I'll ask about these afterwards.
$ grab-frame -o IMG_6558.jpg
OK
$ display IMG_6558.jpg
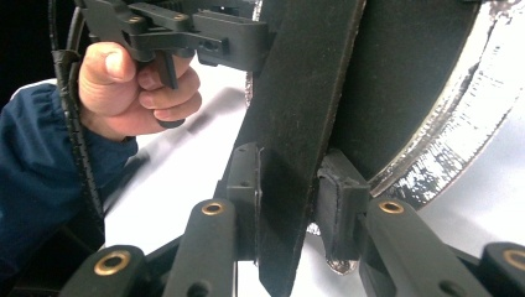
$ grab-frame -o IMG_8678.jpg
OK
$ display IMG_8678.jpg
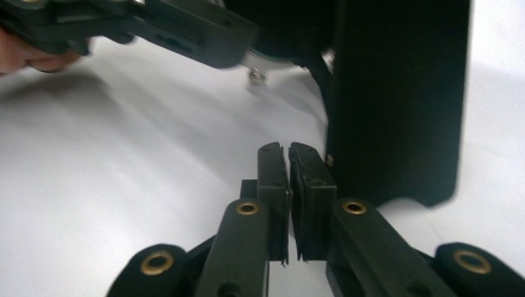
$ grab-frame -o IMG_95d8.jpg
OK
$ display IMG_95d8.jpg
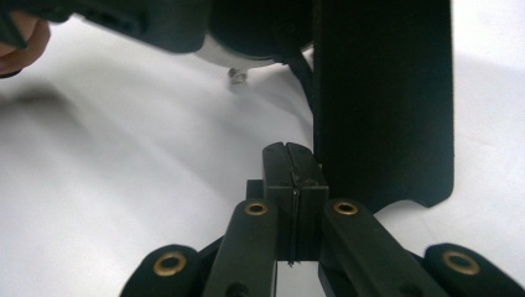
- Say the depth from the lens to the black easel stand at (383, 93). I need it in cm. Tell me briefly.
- Roughly 10.9 cm.
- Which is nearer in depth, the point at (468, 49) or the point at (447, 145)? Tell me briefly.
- The point at (447, 145) is in front.
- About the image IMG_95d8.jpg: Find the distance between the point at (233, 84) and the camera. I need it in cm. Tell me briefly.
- It's about 17.2 cm away.
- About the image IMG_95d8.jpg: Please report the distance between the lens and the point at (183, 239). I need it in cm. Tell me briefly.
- 11.9 cm from the camera.
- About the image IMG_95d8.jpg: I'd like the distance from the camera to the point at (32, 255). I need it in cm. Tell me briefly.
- Depth: 11.9 cm.
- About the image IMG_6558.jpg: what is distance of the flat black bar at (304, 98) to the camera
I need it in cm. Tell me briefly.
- The depth is 8.7 cm.
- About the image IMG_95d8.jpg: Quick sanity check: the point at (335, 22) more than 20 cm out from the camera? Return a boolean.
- false
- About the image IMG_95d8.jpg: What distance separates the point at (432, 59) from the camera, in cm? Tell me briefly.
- 11.1 cm, roughly.
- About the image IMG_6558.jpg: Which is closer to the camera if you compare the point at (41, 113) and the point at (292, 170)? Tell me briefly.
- The point at (292, 170) is the nearer one.
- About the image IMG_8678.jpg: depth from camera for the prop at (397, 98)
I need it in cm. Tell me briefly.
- That's 11.0 cm.
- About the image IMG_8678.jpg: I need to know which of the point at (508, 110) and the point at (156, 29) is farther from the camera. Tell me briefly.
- That's the point at (508, 110).
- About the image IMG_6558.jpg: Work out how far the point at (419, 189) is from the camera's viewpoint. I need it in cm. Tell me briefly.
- 7.8 cm, roughly.
